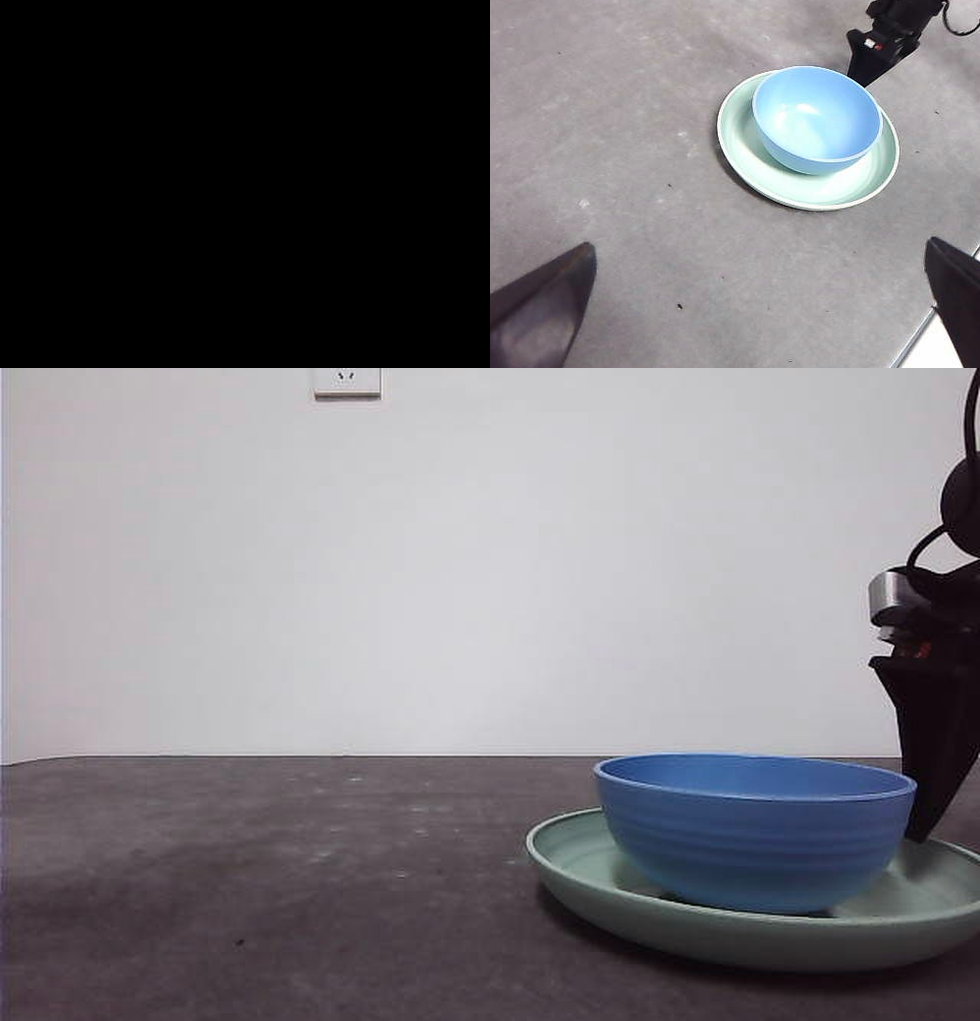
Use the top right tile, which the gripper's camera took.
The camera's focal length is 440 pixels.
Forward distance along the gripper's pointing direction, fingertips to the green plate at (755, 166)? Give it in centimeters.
32.6cm.

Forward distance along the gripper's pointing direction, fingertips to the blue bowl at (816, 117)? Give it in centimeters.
39.8cm.

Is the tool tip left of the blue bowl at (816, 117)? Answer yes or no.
Yes.

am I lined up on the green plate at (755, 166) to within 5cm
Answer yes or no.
No.

